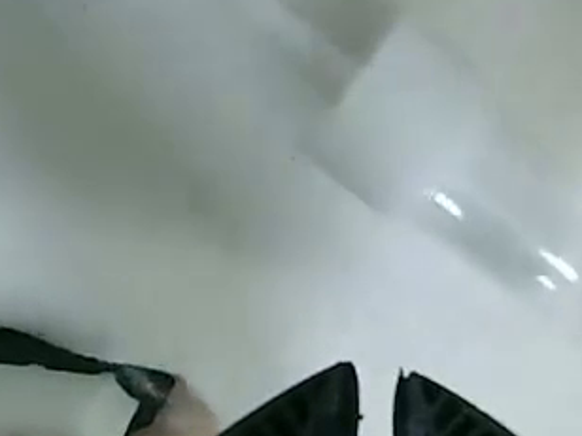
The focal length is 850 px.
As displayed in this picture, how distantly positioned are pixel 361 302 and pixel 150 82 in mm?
57

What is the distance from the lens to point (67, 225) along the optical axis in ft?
0.600

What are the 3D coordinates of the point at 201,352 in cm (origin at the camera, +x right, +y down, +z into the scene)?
(-2.0, 3.0, 19.1)

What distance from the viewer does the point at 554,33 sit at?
12.8 cm

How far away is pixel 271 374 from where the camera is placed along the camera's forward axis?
18.8 centimetres

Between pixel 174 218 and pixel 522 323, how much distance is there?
0.071 m

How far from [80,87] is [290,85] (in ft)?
0.131

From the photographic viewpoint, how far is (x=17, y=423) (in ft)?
0.632

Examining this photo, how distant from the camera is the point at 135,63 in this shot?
15.8 centimetres

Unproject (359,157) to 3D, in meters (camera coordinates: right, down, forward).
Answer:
(0.012, -0.011, 0.152)

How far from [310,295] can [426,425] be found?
0.190 ft

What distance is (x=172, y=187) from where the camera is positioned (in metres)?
0.170

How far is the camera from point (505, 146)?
14.0 cm

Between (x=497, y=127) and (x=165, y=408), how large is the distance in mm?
107

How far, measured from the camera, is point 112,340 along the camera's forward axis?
19.6 cm

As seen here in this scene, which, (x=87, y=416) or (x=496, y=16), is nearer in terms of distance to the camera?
(x=496, y=16)

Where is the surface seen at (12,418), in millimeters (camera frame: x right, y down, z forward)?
(-60, 44, 194)

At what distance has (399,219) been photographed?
0.510ft

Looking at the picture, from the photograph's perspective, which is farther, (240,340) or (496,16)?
(240,340)

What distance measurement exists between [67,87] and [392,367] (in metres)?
0.082

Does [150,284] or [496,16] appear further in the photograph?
[150,284]
